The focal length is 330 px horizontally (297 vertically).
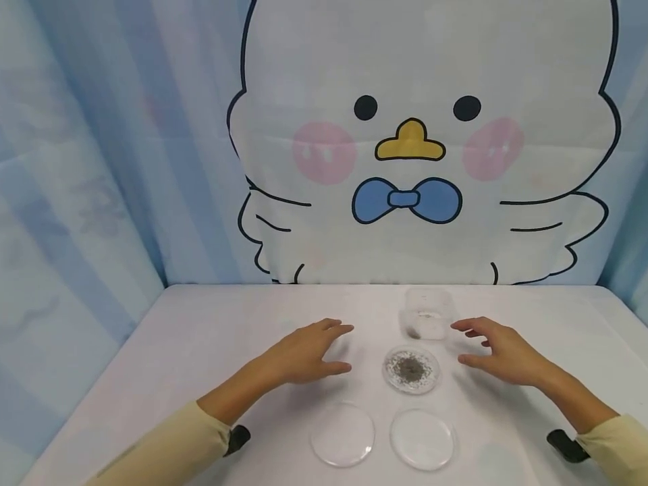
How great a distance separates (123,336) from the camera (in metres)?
0.616

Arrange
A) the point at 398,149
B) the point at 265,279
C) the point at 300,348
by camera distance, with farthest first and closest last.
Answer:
the point at 265,279 > the point at 398,149 > the point at 300,348

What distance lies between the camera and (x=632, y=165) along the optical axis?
1.764 ft

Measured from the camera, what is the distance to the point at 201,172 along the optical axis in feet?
1.884

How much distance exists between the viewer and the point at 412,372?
1.769ft

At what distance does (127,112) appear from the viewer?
1.785 feet

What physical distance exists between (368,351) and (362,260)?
0.702ft

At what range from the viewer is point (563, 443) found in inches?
15.67

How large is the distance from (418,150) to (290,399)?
50.3cm

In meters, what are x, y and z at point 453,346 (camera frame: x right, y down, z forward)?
(0.233, 0.206, 0.571)

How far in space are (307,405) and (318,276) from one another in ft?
1.012

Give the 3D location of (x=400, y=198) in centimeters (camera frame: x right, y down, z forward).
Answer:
(15.2, -9.6, 63.6)

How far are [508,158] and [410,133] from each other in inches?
7.22

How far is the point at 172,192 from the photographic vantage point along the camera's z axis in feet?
2.009

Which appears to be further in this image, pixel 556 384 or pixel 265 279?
pixel 265 279

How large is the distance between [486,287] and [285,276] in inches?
17.89

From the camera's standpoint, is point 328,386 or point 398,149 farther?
point 398,149

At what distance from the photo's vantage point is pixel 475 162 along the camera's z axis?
0.557 meters

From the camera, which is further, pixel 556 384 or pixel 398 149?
pixel 398 149

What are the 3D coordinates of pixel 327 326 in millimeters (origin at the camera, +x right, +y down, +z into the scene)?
(6, 147, 523)

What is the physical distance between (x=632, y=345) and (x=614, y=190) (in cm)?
32.1

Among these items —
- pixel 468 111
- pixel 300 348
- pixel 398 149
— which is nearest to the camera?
pixel 300 348

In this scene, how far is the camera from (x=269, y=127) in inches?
22.28
